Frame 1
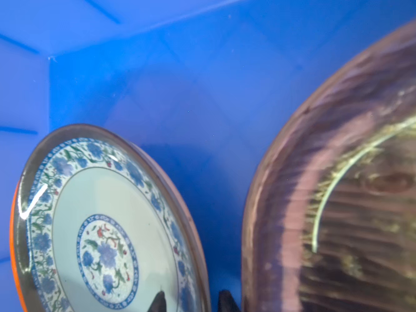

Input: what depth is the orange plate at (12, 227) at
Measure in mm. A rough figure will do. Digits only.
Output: 149
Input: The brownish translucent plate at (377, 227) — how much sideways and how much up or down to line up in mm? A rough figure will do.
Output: right 61, then up 45
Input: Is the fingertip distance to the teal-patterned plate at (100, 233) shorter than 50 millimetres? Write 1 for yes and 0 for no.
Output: 0
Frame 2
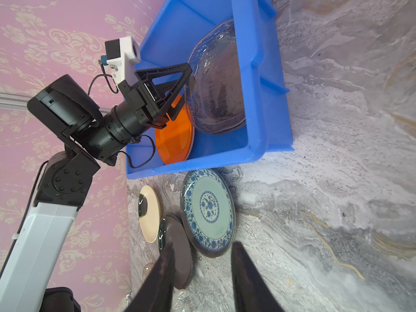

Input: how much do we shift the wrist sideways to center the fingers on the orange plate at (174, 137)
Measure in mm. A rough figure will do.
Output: left 64
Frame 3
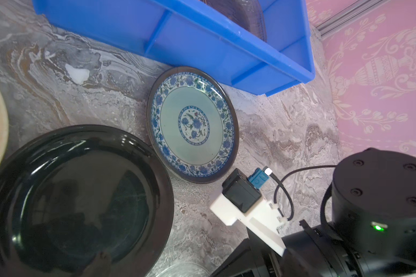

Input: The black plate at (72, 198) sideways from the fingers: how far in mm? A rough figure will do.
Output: left 109
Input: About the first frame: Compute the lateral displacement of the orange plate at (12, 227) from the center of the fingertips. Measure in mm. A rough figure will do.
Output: left 127
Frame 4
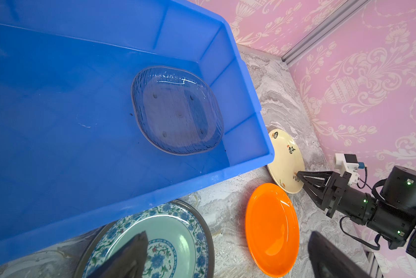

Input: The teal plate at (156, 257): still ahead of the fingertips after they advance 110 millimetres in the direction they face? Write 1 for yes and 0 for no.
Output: 0
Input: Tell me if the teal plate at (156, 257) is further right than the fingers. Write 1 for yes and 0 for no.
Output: 0
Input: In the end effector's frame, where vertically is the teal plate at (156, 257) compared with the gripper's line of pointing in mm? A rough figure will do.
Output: down 118
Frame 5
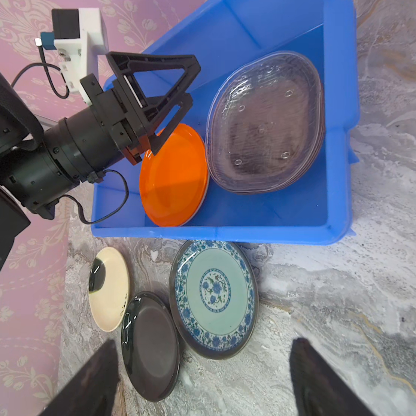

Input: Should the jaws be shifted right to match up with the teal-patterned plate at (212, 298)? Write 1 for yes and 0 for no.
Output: 1
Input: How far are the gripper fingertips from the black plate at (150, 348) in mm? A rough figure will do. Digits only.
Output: 364
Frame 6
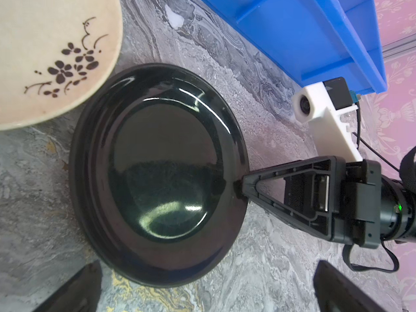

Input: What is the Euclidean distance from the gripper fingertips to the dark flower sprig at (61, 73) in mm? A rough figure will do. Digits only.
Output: 132
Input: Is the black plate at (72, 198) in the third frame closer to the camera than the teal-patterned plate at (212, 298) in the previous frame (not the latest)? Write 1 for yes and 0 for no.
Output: 1
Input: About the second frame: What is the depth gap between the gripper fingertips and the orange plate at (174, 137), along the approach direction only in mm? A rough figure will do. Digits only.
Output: 310
